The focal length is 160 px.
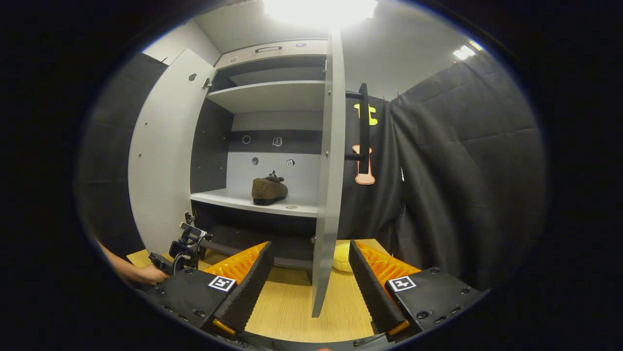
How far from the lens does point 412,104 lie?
36.07 inches

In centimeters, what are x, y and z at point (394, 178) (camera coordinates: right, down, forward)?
(65.8, -1.0, 111.7)

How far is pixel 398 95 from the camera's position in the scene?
1.095 meters

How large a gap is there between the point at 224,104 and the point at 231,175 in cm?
40.1

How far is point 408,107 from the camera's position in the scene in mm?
962

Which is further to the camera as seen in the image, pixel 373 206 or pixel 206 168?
pixel 373 206

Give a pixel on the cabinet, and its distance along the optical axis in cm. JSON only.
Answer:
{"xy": [268, 190], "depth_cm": 47.8}

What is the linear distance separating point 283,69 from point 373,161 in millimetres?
968

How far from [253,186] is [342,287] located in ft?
1.675

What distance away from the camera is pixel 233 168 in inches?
28.14

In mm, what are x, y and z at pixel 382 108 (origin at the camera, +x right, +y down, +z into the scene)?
(663, -758, 1227)

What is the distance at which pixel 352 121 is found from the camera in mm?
1139

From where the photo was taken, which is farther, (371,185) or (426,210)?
(371,185)

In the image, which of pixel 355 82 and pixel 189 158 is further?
pixel 355 82

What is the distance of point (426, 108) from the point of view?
0.761 metres

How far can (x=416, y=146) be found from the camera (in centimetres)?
91.4

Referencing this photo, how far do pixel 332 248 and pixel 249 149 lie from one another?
68.3cm

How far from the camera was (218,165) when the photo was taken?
2.088ft
